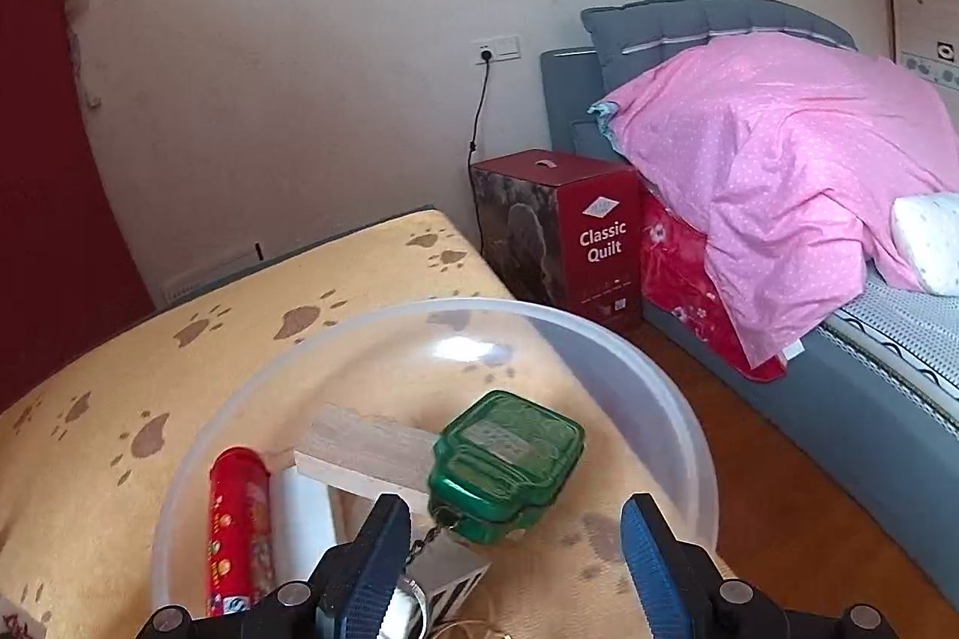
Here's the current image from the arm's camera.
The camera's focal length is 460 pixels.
Prompt: What does the green bottle-shaped key tag measure across, in inches?
Response: That'd be about 1.7 inches.

Prompt: Compute the depth of the wooden block at (368, 458) in camera coordinates. (in inches)
Response: Estimated at 6.5 inches.

